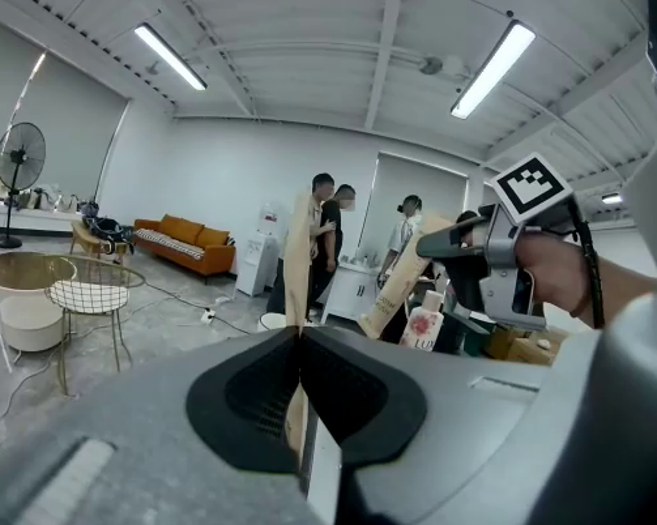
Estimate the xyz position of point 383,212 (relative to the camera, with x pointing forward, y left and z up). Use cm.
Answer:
(293.2, -84.9, 74.9)

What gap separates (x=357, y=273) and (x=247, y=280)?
1441 millimetres

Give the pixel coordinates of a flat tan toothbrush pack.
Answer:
[301, 244]

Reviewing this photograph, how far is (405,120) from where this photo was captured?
2366 millimetres

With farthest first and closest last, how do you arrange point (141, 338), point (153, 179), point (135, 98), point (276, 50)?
point (153, 179) → point (135, 98) → point (276, 50) → point (141, 338)

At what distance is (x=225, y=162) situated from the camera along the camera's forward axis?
9.128 ft

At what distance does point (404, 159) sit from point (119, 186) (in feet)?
16.378

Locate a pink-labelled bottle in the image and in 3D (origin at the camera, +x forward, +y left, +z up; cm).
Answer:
[422,325], at (33.4, -16.4, -11.2)

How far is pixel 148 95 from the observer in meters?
1.864

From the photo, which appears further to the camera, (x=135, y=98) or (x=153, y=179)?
(x=153, y=179)

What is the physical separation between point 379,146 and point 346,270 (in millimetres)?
2024

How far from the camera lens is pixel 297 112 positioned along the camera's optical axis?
254.3 cm

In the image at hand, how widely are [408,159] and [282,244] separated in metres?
2.382

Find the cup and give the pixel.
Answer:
(272, 320)

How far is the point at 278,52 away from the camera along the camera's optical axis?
4.606 ft

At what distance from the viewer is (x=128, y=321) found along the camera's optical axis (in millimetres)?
1086

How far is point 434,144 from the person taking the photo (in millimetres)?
2513

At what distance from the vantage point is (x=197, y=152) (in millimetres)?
2757

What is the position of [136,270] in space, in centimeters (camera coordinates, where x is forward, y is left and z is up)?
(183.4, 241.1, -20.2)

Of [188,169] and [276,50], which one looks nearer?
[276,50]
